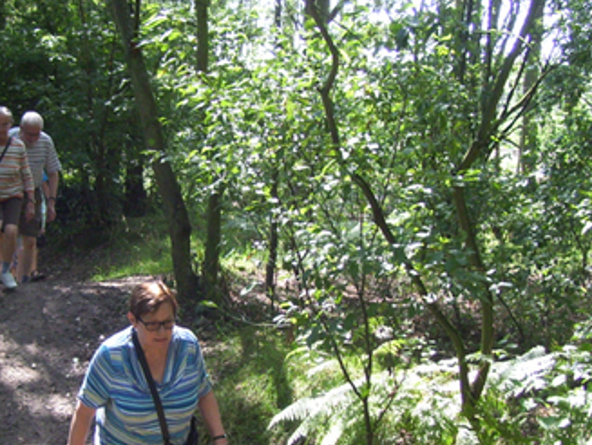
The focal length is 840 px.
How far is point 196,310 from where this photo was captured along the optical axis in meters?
8.80

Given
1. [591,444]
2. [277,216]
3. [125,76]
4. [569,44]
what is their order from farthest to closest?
[125,76]
[569,44]
[277,216]
[591,444]

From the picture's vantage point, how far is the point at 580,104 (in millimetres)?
8241

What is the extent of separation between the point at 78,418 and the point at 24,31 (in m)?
10.3

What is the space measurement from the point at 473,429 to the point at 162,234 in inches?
372

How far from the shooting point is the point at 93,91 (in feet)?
41.5

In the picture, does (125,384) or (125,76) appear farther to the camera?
(125,76)

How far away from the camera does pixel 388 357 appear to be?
6832 mm

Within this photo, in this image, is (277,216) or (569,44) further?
(569,44)

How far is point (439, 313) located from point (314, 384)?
85.7 inches

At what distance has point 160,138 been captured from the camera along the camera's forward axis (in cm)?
877

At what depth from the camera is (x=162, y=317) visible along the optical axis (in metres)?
3.92

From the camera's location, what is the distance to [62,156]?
12417 mm

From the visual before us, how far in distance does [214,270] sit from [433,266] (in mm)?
4790

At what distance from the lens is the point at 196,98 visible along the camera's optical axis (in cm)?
555

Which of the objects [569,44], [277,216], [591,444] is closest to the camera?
[591,444]

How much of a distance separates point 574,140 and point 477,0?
180 centimetres

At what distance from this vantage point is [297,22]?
7.37 m

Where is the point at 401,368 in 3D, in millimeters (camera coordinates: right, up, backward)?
(704, -984, -5673)

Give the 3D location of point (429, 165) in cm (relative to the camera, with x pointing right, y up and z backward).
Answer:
(86, 36, -557)

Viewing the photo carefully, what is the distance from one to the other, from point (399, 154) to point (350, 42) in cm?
91

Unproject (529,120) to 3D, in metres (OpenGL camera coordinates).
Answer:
(2.29, 1.00, -8.62)

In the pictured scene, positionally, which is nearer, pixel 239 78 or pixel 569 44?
pixel 239 78
